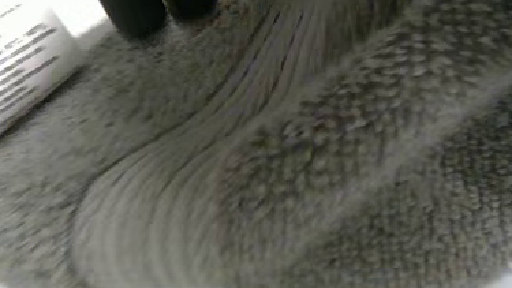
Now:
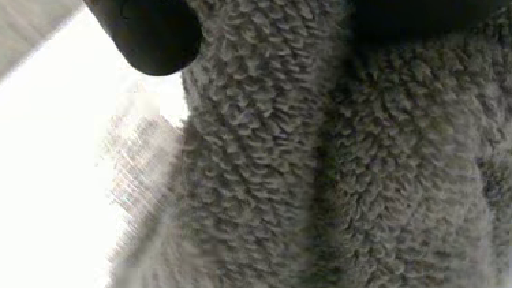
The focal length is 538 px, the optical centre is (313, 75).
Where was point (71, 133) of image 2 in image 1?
out of view
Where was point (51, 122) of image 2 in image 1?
out of view
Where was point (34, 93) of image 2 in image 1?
out of view
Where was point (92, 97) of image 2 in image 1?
out of view
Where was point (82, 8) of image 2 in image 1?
out of view
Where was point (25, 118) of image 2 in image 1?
out of view
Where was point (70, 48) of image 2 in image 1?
out of view
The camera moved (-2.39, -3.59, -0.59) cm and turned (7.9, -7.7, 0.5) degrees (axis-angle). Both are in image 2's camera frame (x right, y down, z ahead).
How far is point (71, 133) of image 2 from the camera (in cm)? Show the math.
Same point in image 1: out of view, so can't triangulate
Estimated depth ≈ 42.5 cm
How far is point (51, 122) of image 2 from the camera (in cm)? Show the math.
Same point in image 1: out of view, so can't triangulate
Estimated depth ≈ 45.8 cm
